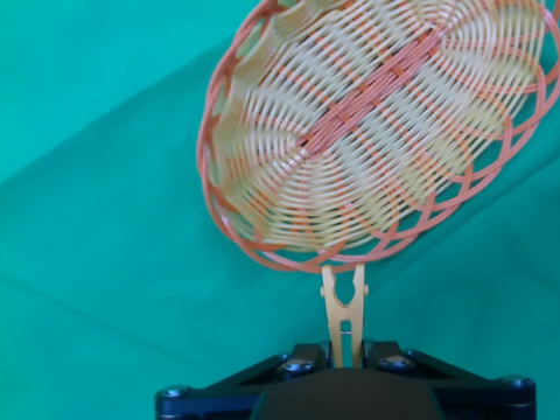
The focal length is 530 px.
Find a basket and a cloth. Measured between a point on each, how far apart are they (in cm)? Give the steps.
Basket: at (376, 117), depth ~ 29.7 cm
Cloth: at (96, 175), depth ~ 26.6 cm
Offset across the image ~ 14.6 cm
Depth offset = 29.7 - 26.6 = 3.1 cm
Straight-line distance = sqrt(offset across the image**2 + depth offset**2) = sqrt(14.6**2 + 3.1**2) = 14.9 cm
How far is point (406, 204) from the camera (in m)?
0.301
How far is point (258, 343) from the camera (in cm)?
32.2
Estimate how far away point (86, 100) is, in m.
0.255
